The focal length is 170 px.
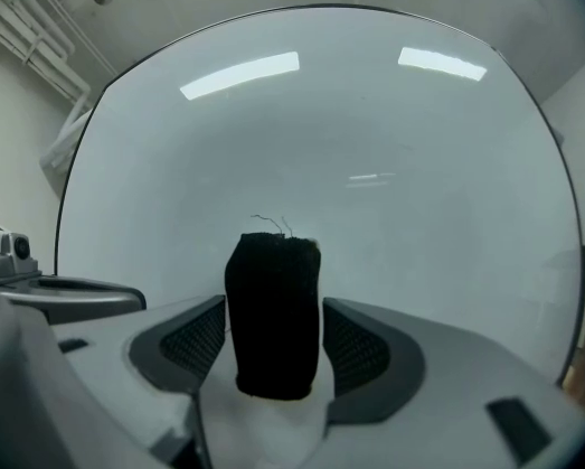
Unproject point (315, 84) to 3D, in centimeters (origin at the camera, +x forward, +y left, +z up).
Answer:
(19.1, -3.8, 21.6)

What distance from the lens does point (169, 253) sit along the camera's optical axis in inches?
6.98

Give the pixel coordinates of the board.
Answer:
(350, 156)

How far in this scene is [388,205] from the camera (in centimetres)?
17.0

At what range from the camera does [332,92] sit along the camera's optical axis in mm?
187

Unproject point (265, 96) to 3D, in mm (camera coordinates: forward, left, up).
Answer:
(192, 35, 194)

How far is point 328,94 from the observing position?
18.8 cm

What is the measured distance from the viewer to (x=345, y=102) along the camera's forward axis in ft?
0.60

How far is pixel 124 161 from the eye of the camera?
20.4 cm

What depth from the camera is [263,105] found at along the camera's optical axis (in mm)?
191

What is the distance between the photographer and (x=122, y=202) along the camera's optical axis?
0.640 ft
